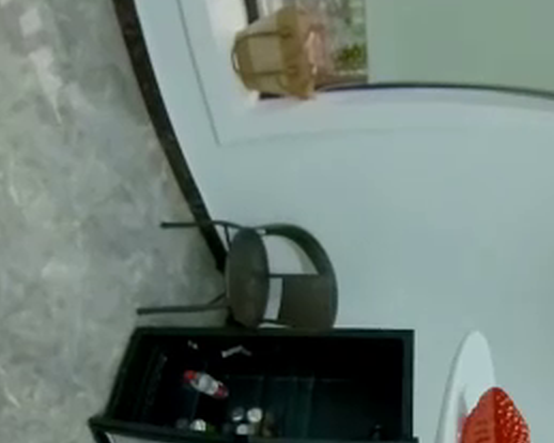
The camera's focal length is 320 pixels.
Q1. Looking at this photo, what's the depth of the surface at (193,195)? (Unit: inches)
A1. 65.6 inches

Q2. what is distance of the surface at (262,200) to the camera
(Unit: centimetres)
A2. 155.2 centimetres

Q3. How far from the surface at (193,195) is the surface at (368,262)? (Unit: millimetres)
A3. 874 millimetres

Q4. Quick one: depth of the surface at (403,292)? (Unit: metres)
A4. 1.579 metres

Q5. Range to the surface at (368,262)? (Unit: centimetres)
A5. 154.4 centimetres

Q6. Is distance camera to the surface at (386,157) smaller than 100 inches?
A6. Yes

